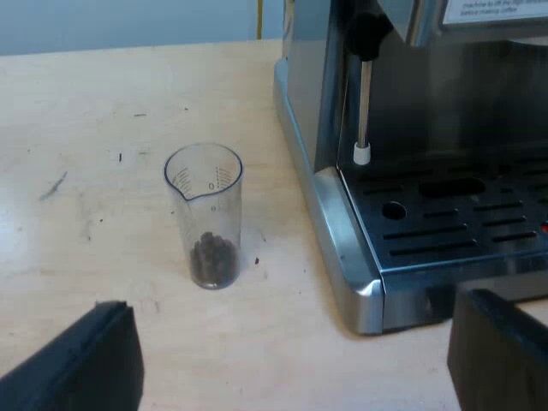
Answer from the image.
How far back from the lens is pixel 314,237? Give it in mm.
453 mm.
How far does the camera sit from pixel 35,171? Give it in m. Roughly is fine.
0.50 m.
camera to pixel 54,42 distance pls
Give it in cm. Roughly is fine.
100 cm.
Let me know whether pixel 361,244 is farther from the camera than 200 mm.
Yes.
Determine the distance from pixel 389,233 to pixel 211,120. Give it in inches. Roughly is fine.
10 in.
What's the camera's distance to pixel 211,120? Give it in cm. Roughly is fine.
56 cm.
